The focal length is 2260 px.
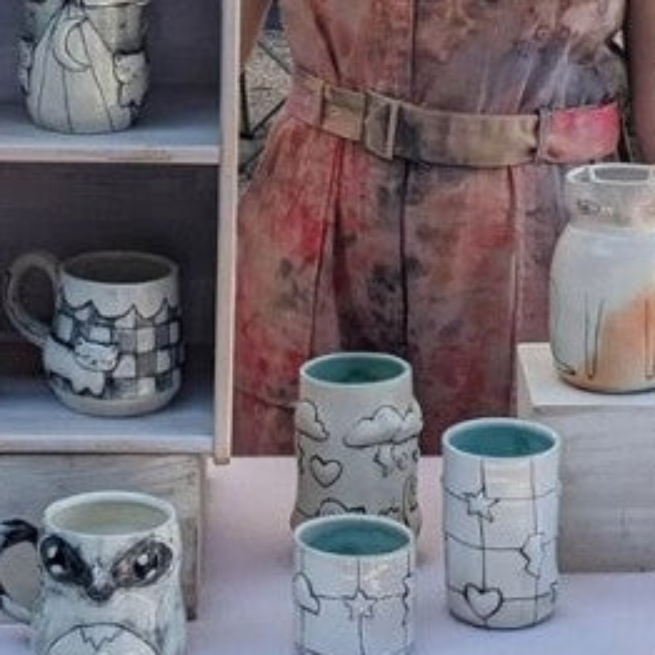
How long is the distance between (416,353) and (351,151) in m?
0.18

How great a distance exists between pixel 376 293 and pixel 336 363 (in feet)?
1.19

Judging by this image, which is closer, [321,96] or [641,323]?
[641,323]

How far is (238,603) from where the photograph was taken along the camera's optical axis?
4.94 ft

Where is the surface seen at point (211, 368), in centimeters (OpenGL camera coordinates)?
(-8, -3, -158)

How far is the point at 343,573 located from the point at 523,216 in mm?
559

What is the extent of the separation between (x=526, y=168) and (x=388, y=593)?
0.57 meters

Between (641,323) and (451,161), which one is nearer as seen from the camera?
(641,323)

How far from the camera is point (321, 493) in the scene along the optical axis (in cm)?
155

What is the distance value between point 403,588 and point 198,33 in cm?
44

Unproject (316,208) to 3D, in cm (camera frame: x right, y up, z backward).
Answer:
(-1, 10, -192)

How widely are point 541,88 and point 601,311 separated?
15.7 inches

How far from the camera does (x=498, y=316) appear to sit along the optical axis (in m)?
1.90

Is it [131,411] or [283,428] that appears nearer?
[131,411]

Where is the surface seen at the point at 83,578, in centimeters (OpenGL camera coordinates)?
(-14, -15, -135)

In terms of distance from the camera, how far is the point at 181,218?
1.62 metres

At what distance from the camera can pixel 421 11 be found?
1835 millimetres

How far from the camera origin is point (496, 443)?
4.85 feet

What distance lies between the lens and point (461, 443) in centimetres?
146

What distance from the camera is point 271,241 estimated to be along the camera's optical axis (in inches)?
76.8

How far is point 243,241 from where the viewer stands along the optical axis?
6.56ft
